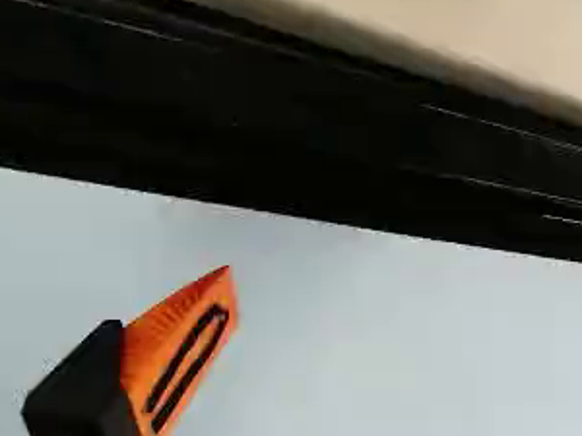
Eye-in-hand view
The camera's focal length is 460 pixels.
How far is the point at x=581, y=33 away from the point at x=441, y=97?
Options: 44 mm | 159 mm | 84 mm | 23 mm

44 mm

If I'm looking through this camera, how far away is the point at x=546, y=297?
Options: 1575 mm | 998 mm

998 mm

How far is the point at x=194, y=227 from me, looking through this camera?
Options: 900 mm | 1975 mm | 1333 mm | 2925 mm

900 mm

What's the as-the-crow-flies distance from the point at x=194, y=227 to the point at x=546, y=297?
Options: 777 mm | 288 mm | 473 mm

777 mm

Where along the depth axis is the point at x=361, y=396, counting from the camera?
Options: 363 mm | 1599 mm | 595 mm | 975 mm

975 mm

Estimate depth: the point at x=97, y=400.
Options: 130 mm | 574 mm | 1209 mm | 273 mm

130 mm

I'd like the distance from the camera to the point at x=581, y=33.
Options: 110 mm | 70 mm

110 mm

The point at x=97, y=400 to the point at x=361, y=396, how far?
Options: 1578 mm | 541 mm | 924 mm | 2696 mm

924 mm

